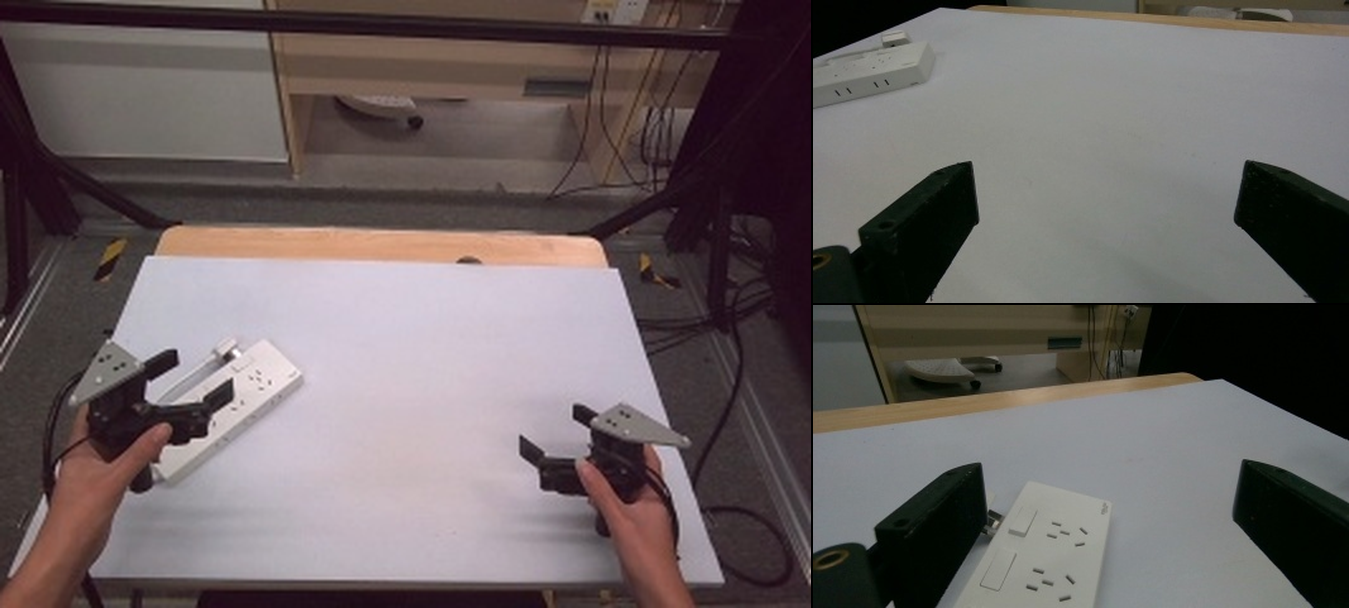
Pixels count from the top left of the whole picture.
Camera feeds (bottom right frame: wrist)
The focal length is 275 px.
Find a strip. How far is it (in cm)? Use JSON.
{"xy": [1043, 554], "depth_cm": 20.4}
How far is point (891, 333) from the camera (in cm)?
114.3
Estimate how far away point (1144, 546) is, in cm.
25.0
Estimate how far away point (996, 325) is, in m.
1.34
